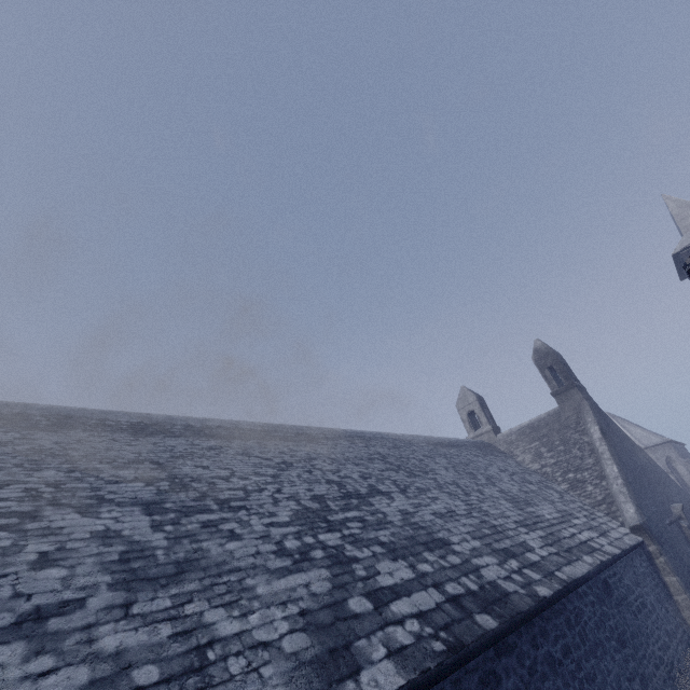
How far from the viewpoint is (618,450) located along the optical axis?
15.7 meters

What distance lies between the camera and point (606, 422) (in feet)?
58.7

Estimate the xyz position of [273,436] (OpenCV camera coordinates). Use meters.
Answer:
(-2.48, 3.15, 11.93)

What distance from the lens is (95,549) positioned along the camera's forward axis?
4516 millimetres

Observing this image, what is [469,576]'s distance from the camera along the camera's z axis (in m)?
6.14

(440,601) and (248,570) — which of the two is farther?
(440,601)

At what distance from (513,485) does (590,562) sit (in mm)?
5081

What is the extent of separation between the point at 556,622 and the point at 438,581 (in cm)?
257

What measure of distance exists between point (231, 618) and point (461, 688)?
301 cm

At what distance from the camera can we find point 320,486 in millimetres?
8438

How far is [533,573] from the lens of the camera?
6.88 meters

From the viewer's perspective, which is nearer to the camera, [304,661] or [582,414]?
[304,661]

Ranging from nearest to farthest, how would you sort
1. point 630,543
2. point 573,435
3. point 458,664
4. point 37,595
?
point 37,595 < point 458,664 < point 630,543 < point 573,435

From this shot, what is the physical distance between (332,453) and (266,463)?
115 inches

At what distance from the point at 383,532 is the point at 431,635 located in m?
2.42

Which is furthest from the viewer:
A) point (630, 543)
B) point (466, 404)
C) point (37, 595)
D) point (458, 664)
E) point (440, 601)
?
point (466, 404)

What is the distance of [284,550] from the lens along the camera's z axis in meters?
5.50

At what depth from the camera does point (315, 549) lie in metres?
5.73

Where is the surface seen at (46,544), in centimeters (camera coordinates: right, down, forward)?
(-377, 253, 437)

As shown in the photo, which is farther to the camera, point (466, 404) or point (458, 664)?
point (466, 404)

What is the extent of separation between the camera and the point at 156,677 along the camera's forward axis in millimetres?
3113

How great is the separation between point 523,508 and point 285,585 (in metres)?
8.99

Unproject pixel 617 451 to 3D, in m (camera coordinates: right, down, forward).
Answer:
(12.13, 4.73, 15.37)
